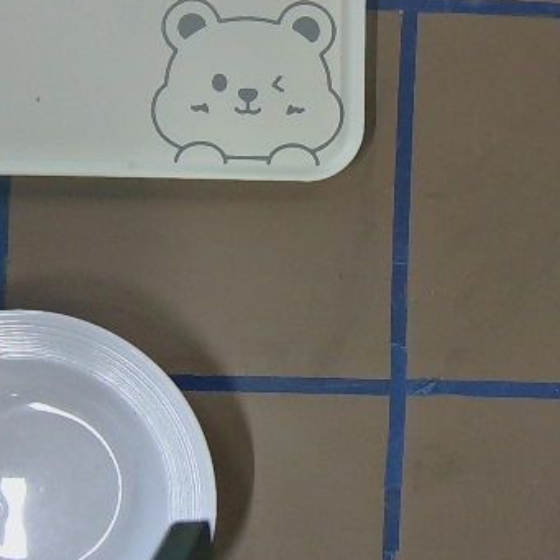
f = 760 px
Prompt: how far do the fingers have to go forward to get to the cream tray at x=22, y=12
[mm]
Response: Roughly 323 millimetres.

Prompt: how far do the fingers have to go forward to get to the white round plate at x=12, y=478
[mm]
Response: Roughly 289 millimetres.

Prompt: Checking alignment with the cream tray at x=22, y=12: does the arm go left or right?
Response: I'd say left.

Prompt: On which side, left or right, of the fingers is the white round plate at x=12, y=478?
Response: It's left for the white round plate at x=12, y=478.

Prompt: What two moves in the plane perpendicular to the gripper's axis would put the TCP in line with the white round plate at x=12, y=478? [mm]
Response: The gripper should go 237 millimetres to the left and 108 millimetres down.

